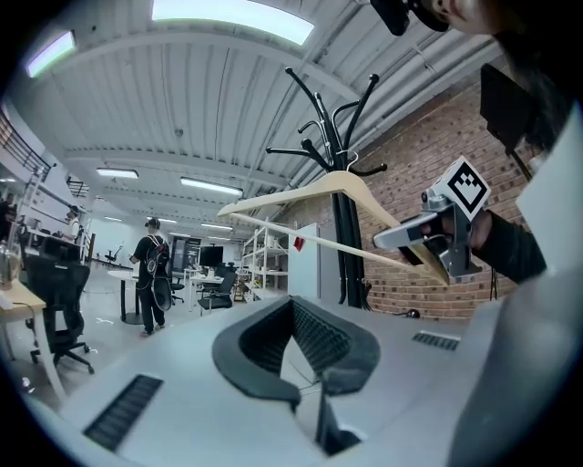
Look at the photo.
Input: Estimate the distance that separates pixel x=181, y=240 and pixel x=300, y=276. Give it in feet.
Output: 15.3
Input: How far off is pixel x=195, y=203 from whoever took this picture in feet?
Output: 11.5
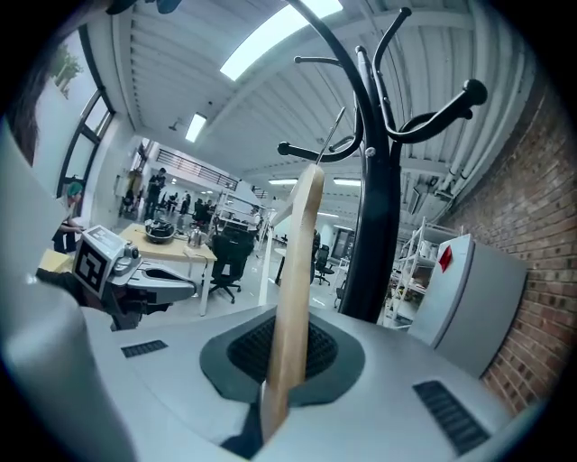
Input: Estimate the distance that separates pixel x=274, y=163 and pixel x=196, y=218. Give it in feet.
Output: 11.7
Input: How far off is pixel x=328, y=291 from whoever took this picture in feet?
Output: 11.5
